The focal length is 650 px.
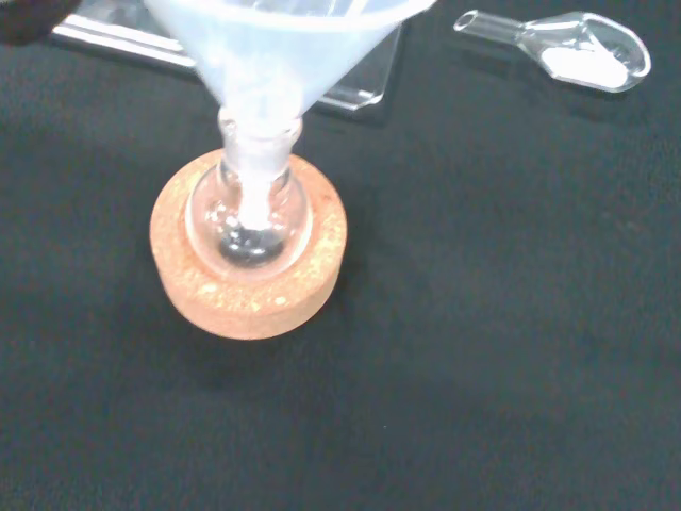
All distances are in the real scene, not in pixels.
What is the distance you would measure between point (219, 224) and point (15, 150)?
0.393ft

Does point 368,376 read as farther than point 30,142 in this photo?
No

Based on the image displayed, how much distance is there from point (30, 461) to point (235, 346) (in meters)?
0.09

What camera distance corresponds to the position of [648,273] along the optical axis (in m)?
0.31

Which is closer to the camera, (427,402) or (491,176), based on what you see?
(427,402)

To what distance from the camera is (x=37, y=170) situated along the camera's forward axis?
0.29 meters

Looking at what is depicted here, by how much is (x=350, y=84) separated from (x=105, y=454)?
20.9 centimetres

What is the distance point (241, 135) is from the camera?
19.9cm

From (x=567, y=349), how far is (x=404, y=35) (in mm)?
190

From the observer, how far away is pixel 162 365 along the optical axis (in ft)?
0.86

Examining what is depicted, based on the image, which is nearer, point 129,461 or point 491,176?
point 129,461

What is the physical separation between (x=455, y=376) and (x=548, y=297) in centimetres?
6.0

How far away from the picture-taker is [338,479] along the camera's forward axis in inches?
9.83

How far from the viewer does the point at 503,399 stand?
0.27 m

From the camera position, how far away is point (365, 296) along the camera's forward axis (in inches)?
11.26

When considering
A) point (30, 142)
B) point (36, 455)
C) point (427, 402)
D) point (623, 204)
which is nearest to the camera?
point (36, 455)

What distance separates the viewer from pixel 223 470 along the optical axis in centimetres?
24.6

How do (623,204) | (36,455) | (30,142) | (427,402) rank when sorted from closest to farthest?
(36,455) → (427,402) → (30,142) → (623,204)

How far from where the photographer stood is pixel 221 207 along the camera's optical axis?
0.788ft

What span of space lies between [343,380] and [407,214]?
0.286 feet

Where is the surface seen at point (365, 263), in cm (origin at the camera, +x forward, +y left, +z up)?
(29.4, -1.0, -0.3)

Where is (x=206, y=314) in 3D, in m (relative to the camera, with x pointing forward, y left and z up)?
(0.253, 0.053, -0.023)

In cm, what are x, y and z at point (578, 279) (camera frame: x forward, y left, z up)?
(30.3, -10.9, -1.1)
